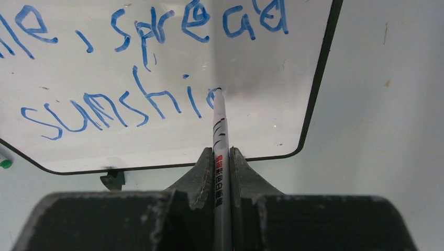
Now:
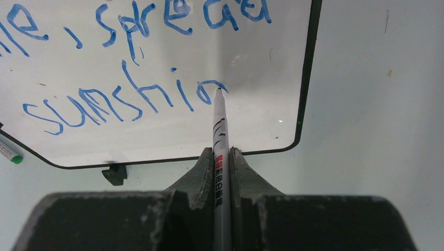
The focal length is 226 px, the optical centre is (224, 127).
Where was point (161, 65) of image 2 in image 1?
[173, 72]
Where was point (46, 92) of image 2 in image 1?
[48, 96]
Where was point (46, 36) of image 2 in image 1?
[55, 39]
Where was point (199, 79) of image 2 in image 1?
[211, 86]
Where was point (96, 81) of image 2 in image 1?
[103, 86]
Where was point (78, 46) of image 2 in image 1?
[88, 50]
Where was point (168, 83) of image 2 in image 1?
[178, 90]
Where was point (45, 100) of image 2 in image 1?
[46, 104]
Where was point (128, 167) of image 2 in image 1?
[126, 172]
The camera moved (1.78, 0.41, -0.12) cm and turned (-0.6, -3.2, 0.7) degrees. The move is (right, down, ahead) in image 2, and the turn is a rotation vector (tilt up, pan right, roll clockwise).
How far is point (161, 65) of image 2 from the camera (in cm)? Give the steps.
In image 1: (173, 72)
Lens distortion: small
Without the rotation = (173, 72) rotated by (0.6, 3.2, -0.7) degrees = (185, 71)
Parallax in x = 185 - 161 = 24 px
Pixels from centre = 185 - 224 = -39 px
Depth = (focal length * move right - pixels from centre * move ahead) / parallax = (226 * 1.78 - (-39) * (-0.12)) / 24 = (402.28 - 4.68) / 24 = 397.6 / 24 = 16.6 cm
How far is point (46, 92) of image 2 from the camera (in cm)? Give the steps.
In image 1: (48, 96)
Lens distortion: small
Without the rotation = (48, 96) rotated by (0.6, 3.2, -0.7) degrees = (67, 97)
Parallax in x = 67 - 46 = 21 px
Pixels from centre = 67 - 224 = -157 px
Depth = (focal length * move right - pixels from centre * move ahead) / parallax = (226 * 1.78 - (-157) * (-0.12)) / 21 = (402.28 - 18.84) / 21 = 383.44 / 21 = 18.3 cm
